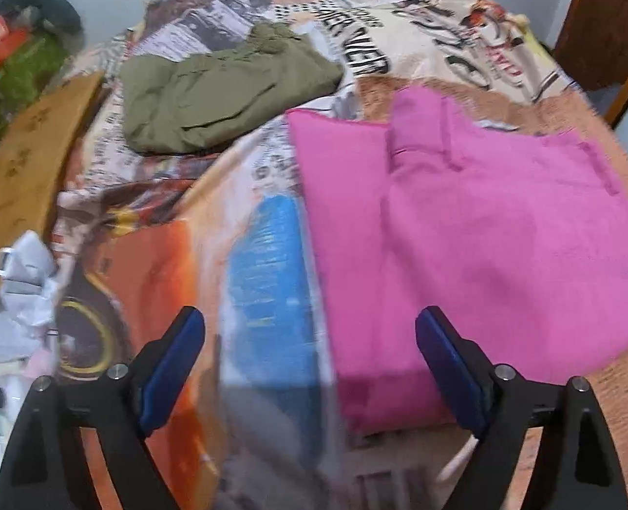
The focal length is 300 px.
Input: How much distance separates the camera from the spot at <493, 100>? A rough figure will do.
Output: 27 cm
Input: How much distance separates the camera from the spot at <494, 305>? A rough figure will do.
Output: 10 cm
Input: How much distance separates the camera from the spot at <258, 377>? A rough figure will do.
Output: 13 cm
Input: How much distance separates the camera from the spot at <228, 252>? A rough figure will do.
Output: 18 cm
